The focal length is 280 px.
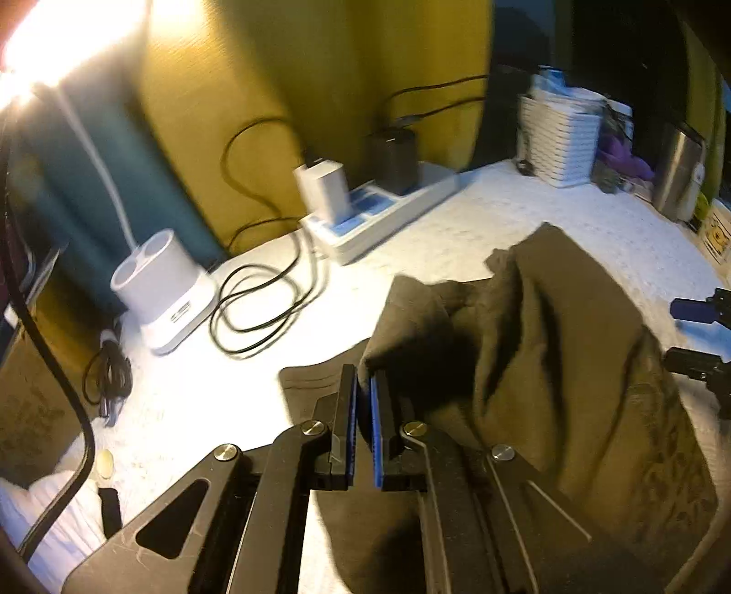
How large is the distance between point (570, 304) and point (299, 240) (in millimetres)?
265

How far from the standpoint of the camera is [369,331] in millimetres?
213

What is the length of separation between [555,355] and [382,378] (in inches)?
4.35

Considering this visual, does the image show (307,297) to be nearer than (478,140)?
Yes

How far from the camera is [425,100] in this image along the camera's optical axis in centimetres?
24.8

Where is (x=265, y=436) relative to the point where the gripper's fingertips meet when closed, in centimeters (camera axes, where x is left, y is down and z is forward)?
(6.7, 5.8, 3.8)

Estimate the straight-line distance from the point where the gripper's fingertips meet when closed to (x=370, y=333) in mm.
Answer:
82

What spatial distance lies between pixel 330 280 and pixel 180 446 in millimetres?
195

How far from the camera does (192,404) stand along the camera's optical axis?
18.9cm

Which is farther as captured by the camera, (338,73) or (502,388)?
(338,73)

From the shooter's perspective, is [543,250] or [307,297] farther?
[307,297]

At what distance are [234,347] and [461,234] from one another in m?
0.239

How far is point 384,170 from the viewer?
266 millimetres

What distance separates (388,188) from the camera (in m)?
0.281

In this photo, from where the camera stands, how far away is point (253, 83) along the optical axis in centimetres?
16.1

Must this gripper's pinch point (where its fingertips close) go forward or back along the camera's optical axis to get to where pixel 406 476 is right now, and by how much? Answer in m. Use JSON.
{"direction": "back", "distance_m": 0.071}

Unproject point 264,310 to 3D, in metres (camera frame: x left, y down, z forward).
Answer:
(0.089, 0.007, 0.242)

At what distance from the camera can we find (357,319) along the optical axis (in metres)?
0.222

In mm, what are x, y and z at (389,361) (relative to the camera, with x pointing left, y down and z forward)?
(-10, 24, 111)

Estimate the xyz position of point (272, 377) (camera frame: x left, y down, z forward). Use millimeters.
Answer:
(68, 57, 199)

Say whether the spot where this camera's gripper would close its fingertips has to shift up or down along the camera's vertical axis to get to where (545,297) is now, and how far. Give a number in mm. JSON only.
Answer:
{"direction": "up", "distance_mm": 38}

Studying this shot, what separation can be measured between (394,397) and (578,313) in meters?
0.146

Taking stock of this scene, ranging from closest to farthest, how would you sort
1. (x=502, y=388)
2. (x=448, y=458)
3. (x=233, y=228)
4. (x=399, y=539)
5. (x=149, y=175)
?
(x=448, y=458)
(x=399, y=539)
(x=502, y=388)
(x=149, y=175)
(x=233, y=228)

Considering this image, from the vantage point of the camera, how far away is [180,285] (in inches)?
9.88

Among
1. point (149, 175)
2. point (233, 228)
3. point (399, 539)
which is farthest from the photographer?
point (233, 228)

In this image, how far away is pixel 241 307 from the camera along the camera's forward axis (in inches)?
9.79

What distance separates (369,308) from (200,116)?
0.731ft
